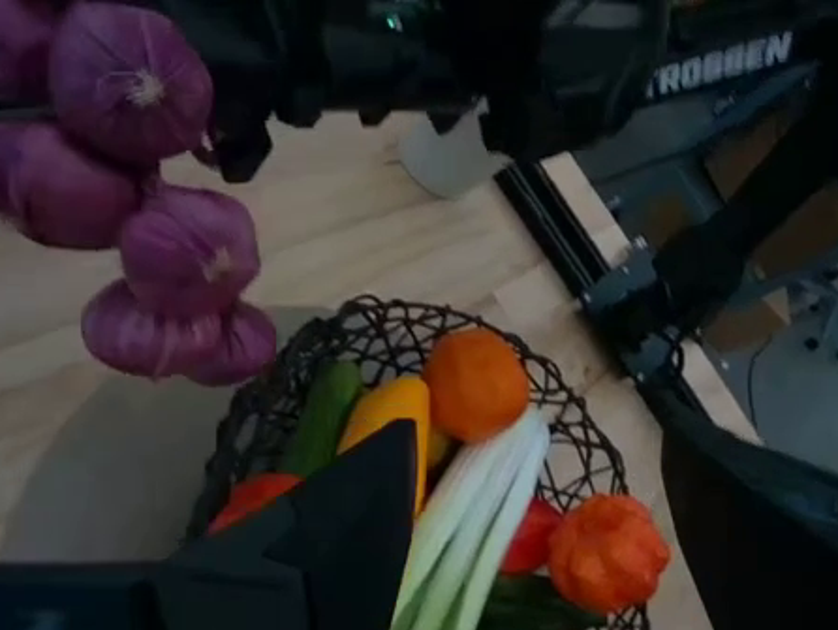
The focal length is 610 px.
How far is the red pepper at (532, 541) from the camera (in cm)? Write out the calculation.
Physical size ~ 5.1 cm
Edge pixels: (520, 572), (549, 504)
Size in pixels = sqrt((549 - 520)**2 + (572 - 504)**2) = 74 px
Depth = focal length * physical size / size in pixels = 610 * 5.1 / 74 = 42.0 cm
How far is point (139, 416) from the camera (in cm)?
37.2
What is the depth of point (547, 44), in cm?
31.7
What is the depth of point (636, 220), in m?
2.411
